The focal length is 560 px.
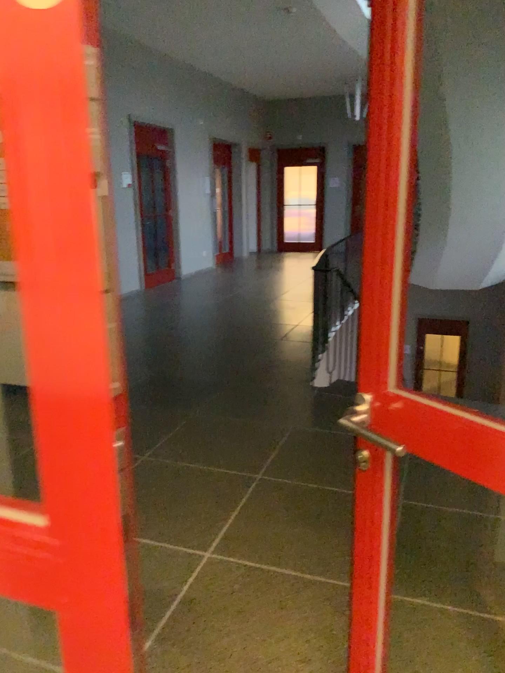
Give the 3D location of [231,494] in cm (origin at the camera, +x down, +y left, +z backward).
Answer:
(81, 10, -275)

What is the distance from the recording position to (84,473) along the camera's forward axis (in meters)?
0.55

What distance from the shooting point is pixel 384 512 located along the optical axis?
1.12 m

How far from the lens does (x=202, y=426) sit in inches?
140

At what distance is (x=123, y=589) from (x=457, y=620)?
5.70 ft

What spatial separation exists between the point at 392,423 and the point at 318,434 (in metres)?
2.53

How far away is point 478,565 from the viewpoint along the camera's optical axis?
87.0 inches

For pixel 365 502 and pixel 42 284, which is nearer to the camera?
pixel 42 284

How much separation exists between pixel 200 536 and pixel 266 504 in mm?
390

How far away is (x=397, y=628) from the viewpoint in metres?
1.90

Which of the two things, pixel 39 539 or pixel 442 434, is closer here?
pixel 39 539

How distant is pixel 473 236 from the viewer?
1.83 m

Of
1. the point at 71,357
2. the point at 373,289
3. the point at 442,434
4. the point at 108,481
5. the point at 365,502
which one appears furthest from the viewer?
the point at 365,502

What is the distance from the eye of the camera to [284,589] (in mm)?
2088

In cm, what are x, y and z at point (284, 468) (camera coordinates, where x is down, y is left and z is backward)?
(75, -18, -301)

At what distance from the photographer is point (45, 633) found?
182 cm

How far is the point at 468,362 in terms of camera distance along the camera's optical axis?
197cm

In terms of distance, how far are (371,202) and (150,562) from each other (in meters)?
1.77

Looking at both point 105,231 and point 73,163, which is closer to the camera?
point 73,163

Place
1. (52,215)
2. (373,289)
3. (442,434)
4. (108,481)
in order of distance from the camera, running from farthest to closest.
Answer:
(373,289) → (442,434) → (108,481) → (52,215)

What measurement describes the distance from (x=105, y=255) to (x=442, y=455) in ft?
2.17

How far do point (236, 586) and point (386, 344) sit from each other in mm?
1466

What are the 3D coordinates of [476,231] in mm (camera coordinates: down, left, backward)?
(-319, -732, -1820)
